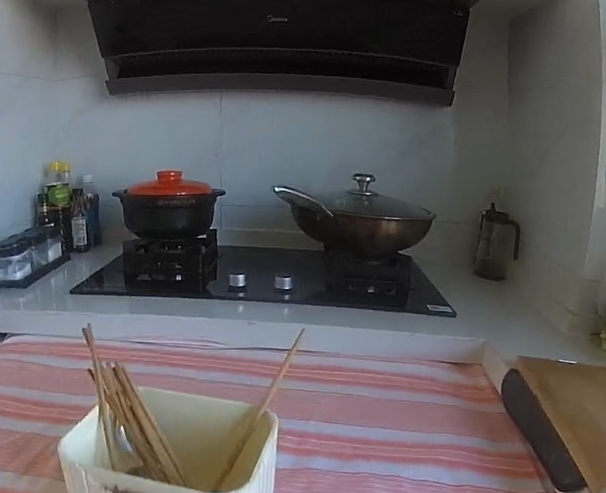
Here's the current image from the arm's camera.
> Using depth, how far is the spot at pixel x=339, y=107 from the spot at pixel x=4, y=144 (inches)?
33.5
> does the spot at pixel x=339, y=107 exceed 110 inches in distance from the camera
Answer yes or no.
No.
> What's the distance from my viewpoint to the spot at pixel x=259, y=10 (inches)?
42.4
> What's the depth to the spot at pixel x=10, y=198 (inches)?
41.6
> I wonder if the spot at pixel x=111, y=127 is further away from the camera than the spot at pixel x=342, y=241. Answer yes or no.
Yes.
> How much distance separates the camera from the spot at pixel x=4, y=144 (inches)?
40.3
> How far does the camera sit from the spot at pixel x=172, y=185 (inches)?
41.5
